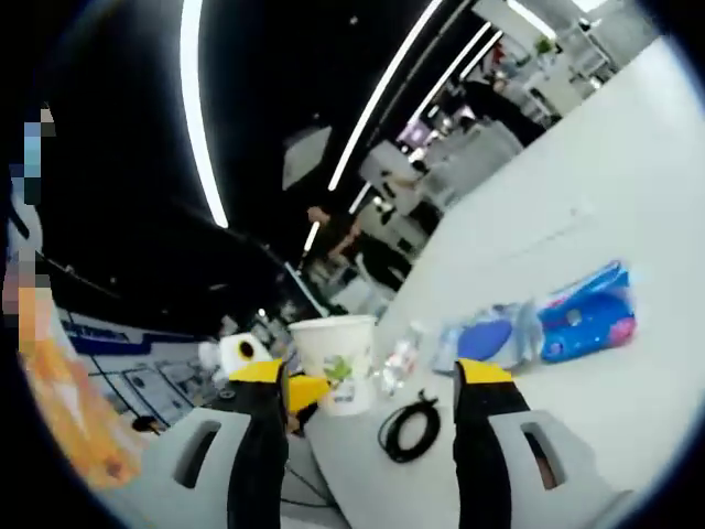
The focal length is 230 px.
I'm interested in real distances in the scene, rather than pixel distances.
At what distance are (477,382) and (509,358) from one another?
9.15 inches

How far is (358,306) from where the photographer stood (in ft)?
7.182

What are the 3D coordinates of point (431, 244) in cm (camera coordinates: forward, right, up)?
(103.1, 29.7, 6.2)

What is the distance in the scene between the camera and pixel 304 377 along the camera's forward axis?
0.170 meters

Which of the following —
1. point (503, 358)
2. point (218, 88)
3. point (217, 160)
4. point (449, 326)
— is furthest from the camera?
point (217, 160)

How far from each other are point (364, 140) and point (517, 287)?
4917mm

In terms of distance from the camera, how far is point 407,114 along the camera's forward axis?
4.063m

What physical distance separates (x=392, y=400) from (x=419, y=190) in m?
3.507

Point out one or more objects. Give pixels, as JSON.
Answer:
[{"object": "coiled black cable", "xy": [411, 428]}]

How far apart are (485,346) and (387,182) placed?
144.26 inches

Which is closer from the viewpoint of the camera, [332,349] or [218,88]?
[332,349]

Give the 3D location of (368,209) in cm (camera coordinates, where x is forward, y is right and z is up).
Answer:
(497.4, 5.6, 103.5)

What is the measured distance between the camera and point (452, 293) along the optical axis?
544mm

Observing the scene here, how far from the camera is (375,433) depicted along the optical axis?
35.2 centimetres

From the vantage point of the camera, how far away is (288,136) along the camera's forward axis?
3.055 meters

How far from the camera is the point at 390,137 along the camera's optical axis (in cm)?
438.1

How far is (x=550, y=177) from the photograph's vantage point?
0.431 meters

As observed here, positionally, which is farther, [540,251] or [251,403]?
[540,251]
